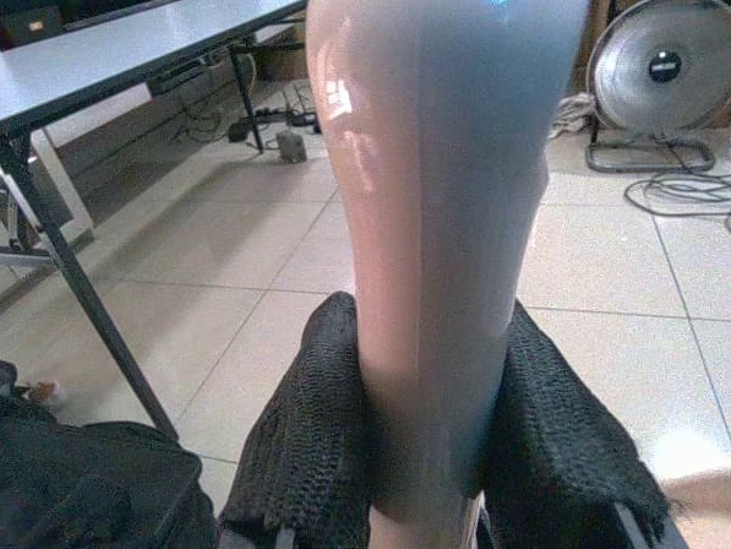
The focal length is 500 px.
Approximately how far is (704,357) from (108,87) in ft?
3.79

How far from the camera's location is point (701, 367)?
3.079 feet

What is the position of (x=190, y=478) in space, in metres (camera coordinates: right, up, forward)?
(-0.228, -0.266, 0.648)

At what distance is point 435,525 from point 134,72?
2.901ft

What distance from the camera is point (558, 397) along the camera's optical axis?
6.4cm

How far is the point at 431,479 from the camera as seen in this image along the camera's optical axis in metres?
0.07

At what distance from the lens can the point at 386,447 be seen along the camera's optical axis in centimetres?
6.8

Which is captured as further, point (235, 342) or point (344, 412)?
point (235, 342)

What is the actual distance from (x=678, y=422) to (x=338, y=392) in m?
0.99

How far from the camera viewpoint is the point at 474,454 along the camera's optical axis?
6.9cm

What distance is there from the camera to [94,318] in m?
0.81

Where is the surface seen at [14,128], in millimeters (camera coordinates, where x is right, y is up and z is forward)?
(-445, 186, 642)

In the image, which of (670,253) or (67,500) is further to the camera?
(670,253)

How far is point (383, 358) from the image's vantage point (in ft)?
0.20

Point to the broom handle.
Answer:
[438, 233]

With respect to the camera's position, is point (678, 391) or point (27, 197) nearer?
point (27, 197)

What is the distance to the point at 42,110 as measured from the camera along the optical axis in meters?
0.67

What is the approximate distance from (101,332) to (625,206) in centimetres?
134.7
